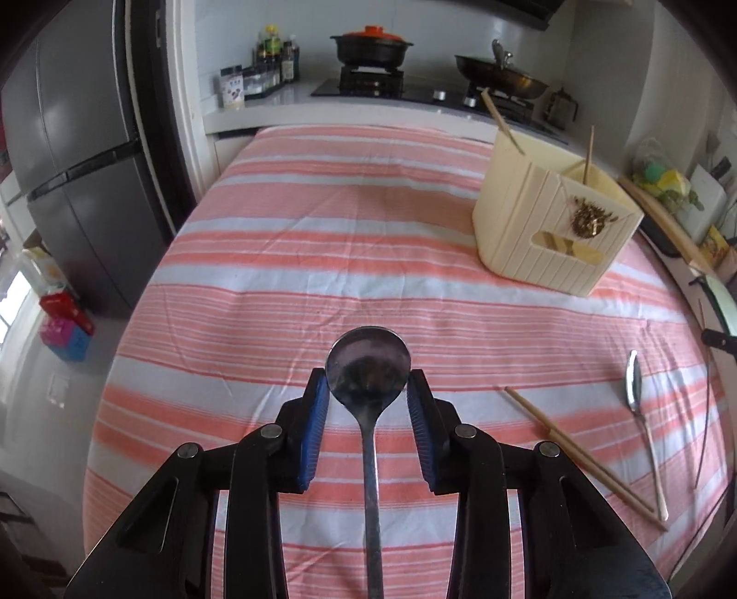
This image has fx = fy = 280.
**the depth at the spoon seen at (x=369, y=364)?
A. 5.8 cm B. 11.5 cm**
B

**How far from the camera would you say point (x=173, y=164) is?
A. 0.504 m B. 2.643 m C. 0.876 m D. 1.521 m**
A

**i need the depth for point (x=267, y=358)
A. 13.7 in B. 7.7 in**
B

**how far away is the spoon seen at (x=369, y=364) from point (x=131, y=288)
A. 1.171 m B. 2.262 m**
A

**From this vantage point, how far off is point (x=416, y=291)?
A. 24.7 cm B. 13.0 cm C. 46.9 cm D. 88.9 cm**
A

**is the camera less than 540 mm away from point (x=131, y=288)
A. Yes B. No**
B

